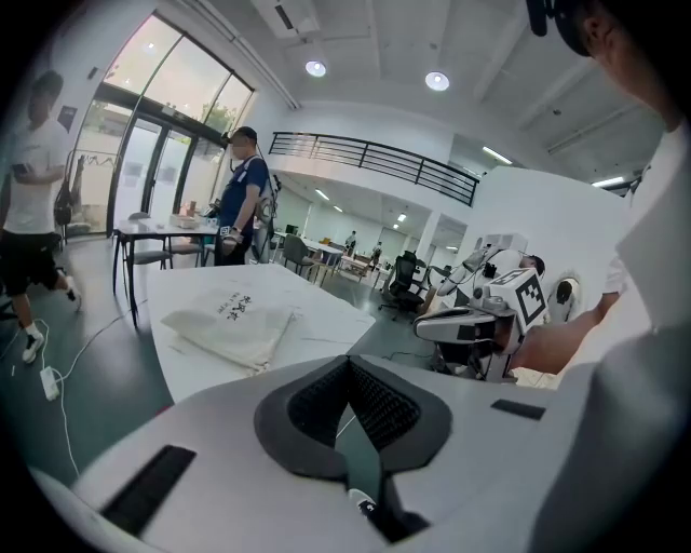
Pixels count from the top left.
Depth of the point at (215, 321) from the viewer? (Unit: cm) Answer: Its depth is about 30.9 cm.
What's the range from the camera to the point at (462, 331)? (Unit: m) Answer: Looks like 0.173 m.
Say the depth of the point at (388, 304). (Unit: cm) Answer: That's 318.8 cm.
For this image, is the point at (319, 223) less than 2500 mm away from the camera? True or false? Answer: false
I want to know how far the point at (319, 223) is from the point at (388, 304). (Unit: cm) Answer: Best guess: 427.5 cm.
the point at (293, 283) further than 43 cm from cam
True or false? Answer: true
